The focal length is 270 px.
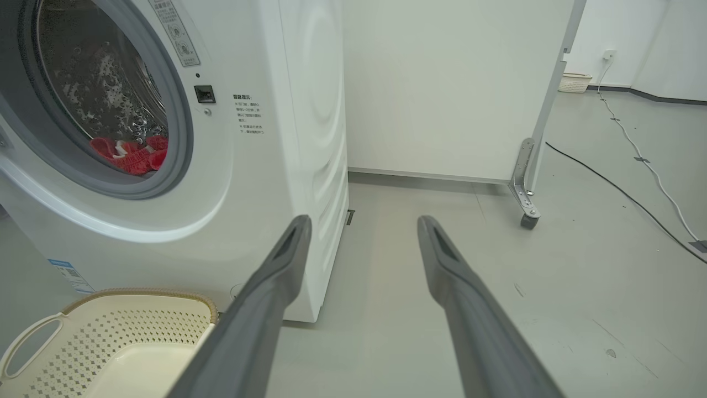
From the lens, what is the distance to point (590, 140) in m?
1.484

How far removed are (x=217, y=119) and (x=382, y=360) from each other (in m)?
0.492

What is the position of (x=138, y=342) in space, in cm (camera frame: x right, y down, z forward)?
(-43.0, 24.7, 53.1)

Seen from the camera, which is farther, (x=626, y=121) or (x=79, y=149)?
(x=626, y=121)

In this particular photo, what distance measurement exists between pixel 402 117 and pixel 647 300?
2.614 feet

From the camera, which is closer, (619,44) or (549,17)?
(549,17)

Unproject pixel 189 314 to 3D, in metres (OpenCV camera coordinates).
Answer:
(-0.299, 0.174, 0.493)

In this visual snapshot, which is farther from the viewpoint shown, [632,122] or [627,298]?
[632,122]

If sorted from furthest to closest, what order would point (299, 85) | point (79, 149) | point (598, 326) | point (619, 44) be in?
point (619, 44) → point (598, 326) → point (79, 149) → point (299, 85)

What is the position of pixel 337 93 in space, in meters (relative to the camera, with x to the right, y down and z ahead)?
(-0.035, -0.305, 0.651)

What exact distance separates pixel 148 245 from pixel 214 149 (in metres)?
0.243

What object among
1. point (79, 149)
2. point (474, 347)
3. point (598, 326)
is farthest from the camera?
point (598, 326)

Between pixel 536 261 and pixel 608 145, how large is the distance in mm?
1247

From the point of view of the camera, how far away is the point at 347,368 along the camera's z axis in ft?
1.667

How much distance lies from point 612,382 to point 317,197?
2.097 feet

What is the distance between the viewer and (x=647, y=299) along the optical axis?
1.982ft

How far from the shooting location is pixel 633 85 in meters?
2.481

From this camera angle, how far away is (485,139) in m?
0.873

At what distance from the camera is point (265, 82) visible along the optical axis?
29.4cm

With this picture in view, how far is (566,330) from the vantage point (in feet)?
1.817

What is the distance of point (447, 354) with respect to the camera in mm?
524

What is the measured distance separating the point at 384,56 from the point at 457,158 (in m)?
0.404

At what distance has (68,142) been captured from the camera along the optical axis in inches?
17.38
